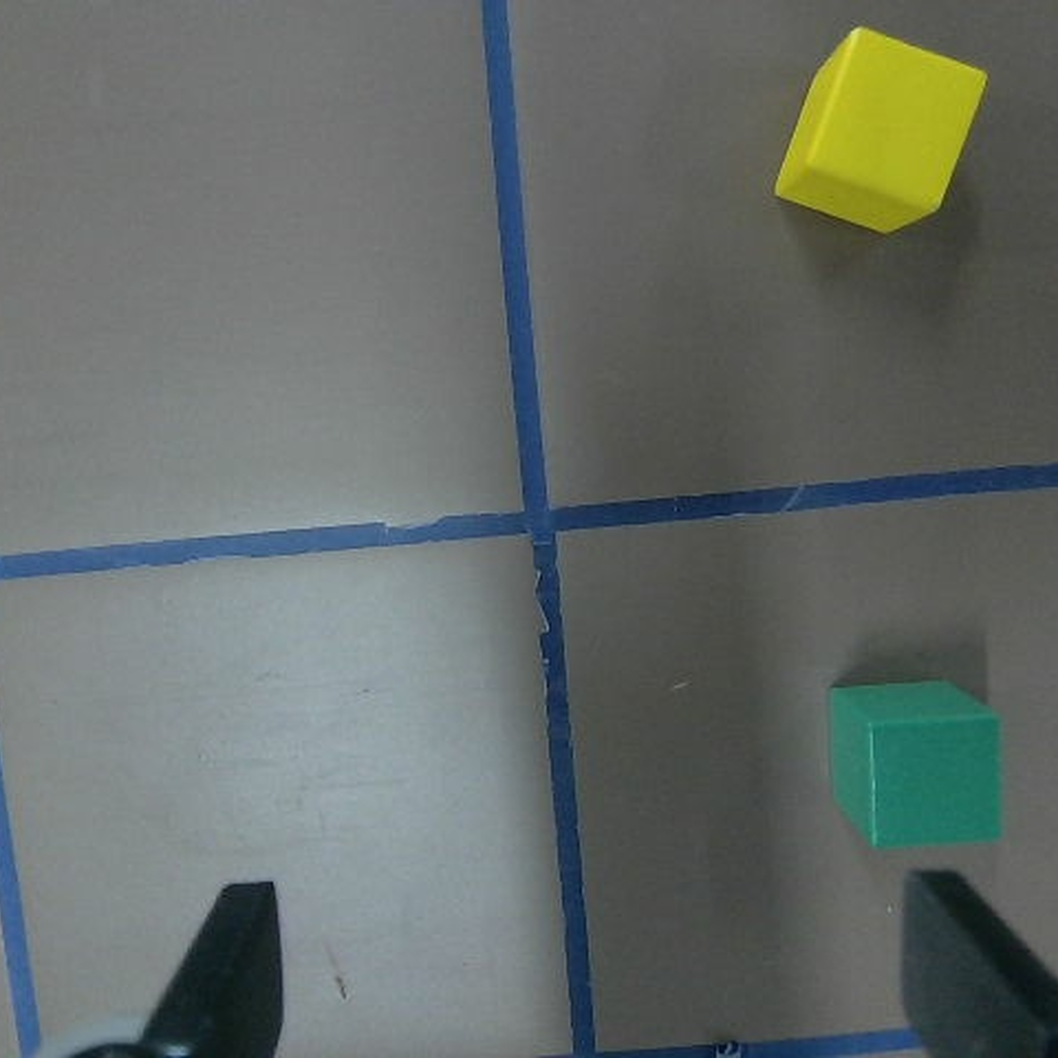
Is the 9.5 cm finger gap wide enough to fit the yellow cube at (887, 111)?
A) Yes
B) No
A)
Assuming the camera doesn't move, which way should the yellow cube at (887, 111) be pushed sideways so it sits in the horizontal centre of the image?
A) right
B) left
B)
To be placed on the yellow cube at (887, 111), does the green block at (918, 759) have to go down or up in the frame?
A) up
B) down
A)
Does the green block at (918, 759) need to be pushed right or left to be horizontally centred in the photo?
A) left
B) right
A)
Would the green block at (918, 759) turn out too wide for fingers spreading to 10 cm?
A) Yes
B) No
B)
